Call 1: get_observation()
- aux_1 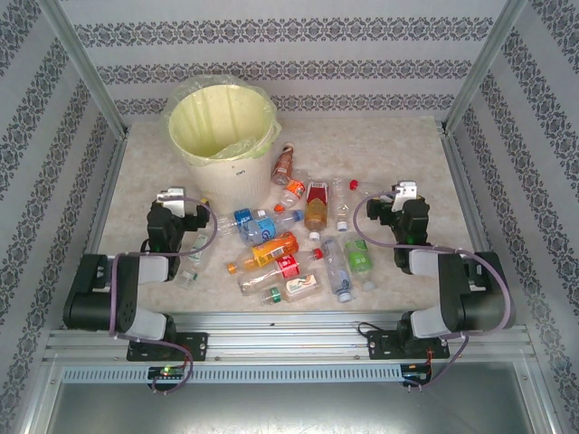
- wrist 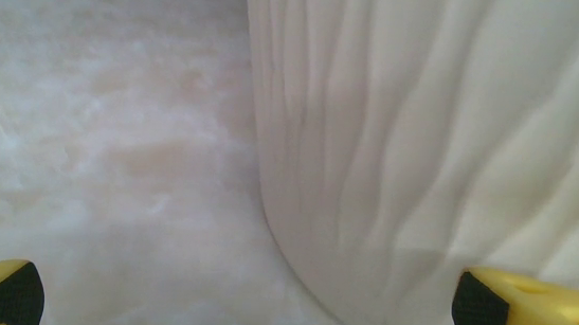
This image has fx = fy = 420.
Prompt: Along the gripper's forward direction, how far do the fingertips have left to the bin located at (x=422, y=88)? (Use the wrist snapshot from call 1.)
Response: It's 1.3 centimeters.

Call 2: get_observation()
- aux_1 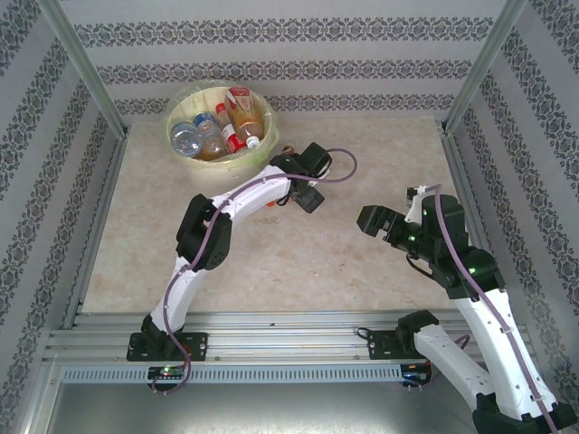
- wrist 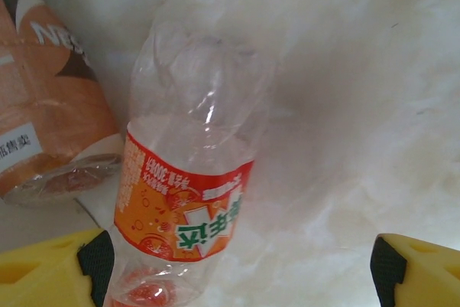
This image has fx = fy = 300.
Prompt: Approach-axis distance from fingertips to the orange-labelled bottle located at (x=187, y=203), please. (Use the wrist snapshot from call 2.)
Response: Looks like 1.9 centimeters.

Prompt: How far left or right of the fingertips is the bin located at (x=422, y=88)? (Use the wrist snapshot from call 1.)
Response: 3.6 centimeters right.

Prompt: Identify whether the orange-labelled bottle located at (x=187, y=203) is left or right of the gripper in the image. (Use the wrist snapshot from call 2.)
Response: Confirmed: left.

